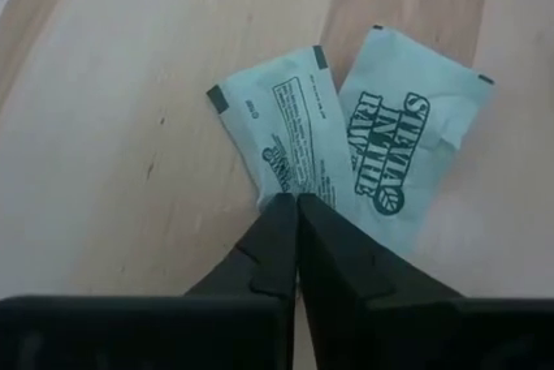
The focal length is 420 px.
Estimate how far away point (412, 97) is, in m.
0.11
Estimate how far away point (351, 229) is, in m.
0.08
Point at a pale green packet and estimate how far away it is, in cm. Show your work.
Position in the image: (414, 95)
Endpoints: (358, 203), (435, 52)
Apparent size = √((435 − 358)² + (203 − 52)²) = 169 px
True size ≈ 4.7 cm
Distance from the camera = focal length × true size / apparent size = 420 × 4.7 / 169 = 11.7 cm
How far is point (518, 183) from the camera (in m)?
0.12
